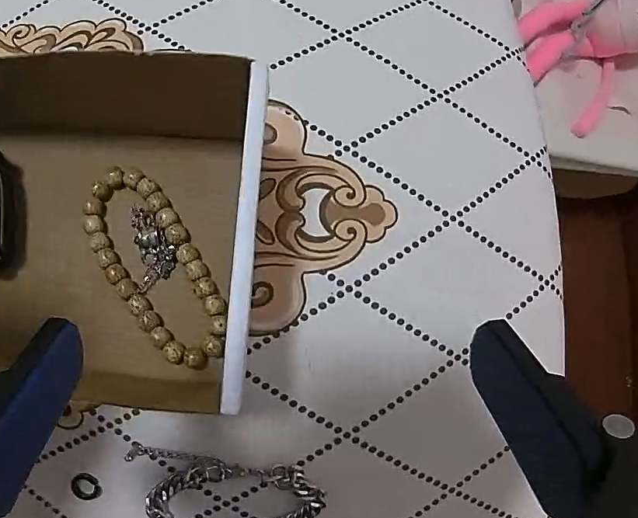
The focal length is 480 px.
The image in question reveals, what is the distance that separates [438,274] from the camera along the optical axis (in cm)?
22.5

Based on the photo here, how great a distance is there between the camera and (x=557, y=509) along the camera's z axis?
0.238ft

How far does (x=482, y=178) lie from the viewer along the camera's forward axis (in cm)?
23.6

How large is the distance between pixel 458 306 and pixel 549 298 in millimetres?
54

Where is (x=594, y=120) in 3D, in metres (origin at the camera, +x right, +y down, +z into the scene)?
(0.368, -0.167, 0.540)

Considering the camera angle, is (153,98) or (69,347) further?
(153,98)

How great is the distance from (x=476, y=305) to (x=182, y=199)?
148 mm

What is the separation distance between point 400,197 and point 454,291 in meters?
0.052

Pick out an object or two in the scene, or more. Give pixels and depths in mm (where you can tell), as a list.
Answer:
- tan bead bracelet [155,266]
- open cardboard box [248,203]: 145 mm
- silver chain bracelet [231,502]
- pink plush toy [629,26]: 510 mm

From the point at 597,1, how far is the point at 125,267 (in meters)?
0.686

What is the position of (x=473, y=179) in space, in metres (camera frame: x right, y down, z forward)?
(0.080, -0.039, 0.235)

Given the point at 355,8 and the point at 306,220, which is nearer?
the point at 306,220

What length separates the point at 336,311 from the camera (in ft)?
0.707

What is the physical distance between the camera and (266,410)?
0.204 m

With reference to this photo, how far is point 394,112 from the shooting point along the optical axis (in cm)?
23.5

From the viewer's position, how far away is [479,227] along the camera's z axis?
9.11 inches

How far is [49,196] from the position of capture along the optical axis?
0.201 meters

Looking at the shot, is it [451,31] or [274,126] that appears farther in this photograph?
[451,31]
